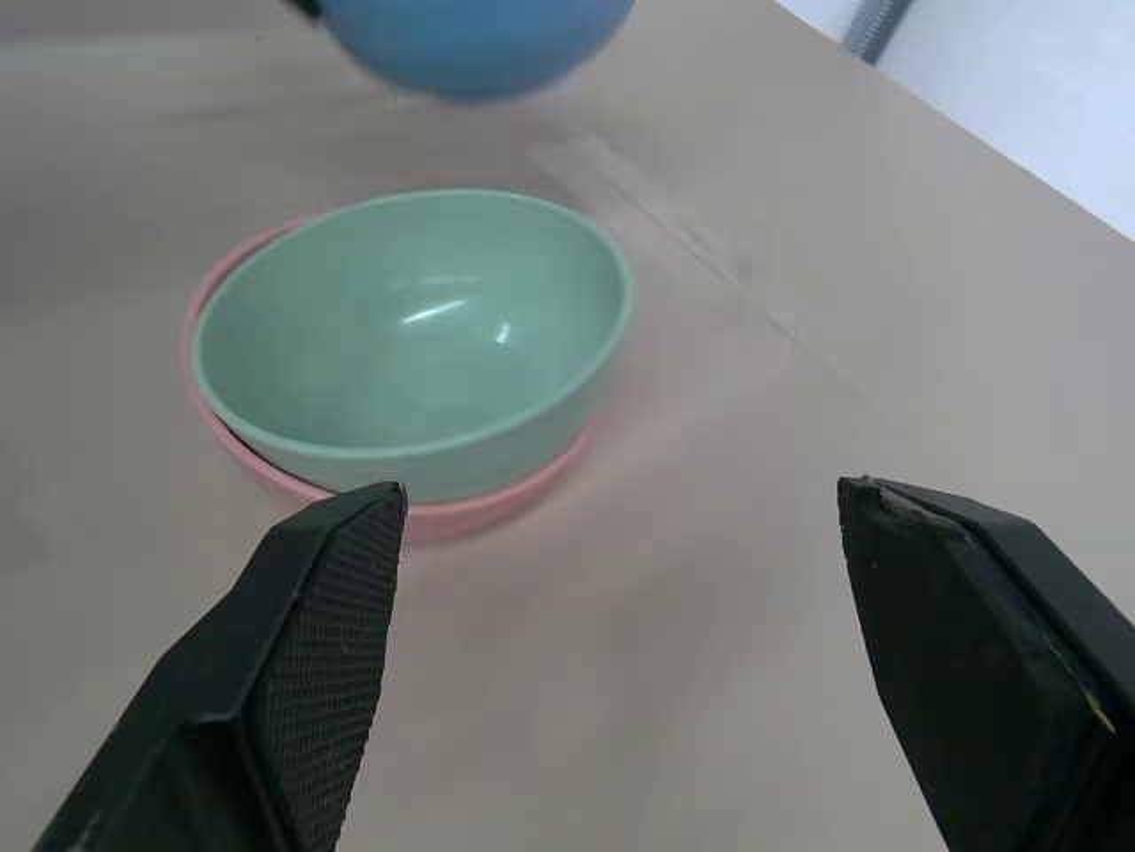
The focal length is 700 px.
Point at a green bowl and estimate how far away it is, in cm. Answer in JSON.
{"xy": [422, 338], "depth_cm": 29.2}
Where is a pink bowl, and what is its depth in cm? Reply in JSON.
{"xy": [435, 522], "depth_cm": 23.4}
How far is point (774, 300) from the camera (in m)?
0.398
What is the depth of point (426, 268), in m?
0.292
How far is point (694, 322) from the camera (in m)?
0.368
